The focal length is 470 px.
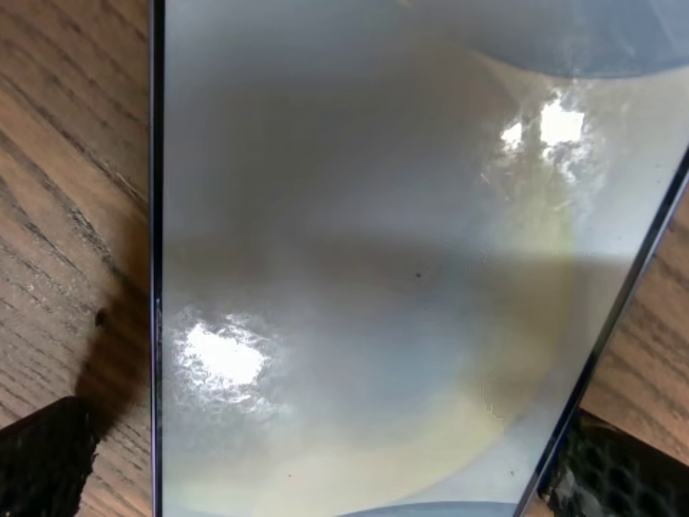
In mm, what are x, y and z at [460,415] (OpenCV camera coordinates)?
(23, 31, 94)

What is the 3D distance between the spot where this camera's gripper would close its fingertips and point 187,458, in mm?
30

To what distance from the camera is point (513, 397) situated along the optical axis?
92mm

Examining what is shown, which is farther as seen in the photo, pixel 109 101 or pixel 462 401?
pixel 462 401

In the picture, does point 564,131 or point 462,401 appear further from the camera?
point 462,401

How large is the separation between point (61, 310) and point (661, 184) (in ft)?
0.35

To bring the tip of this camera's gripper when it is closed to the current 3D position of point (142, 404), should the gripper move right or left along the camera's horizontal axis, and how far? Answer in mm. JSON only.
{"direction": "left", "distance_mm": 36}

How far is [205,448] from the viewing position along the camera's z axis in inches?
3.80

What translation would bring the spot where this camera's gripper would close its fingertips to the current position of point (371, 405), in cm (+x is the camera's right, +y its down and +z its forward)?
(1.1, -0.5, -0.3)

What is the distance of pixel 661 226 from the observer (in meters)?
0.08

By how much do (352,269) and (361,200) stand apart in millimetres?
12

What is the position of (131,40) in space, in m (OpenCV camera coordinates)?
(-0.031, -0.032, 0.066)

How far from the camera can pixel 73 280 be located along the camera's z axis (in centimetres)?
8.2

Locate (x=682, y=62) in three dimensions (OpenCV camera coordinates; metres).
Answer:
(0.048, -0.028, 0.069)

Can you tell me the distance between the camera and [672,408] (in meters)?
0.10

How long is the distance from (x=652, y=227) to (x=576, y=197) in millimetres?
15

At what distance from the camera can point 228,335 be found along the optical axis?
0.282 ft

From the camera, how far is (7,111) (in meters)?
0.07

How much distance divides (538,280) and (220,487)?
79 mm

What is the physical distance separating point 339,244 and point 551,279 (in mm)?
37

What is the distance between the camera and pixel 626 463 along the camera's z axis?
0.07m

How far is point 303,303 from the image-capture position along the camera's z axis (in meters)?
0.08
